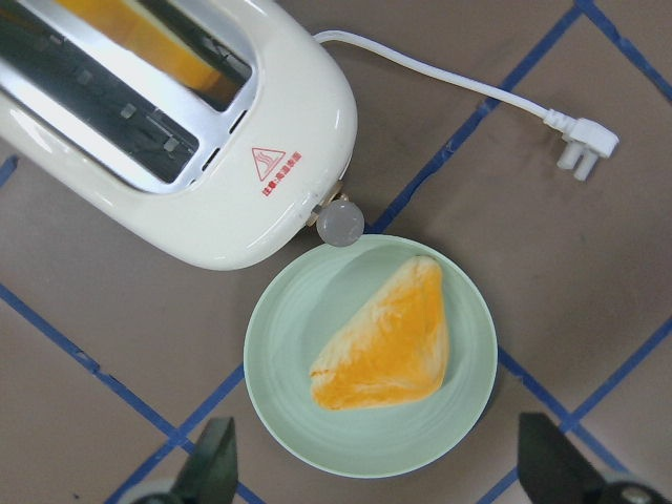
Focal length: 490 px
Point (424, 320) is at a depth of 35 cm.
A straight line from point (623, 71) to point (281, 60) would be 29 cm long.
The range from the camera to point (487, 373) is 39 cm.
